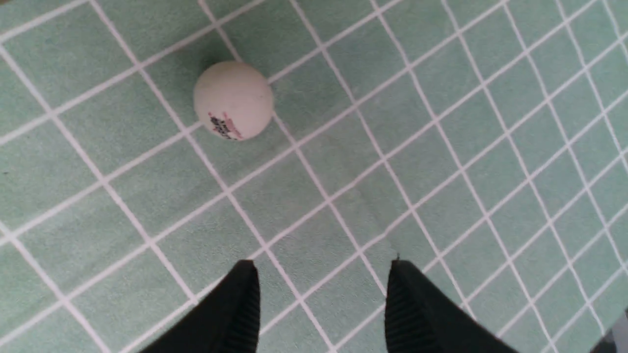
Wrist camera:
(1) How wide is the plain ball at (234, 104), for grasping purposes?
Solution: 3.8 centimetres
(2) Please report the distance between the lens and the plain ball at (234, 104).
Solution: 21.2 centimetres
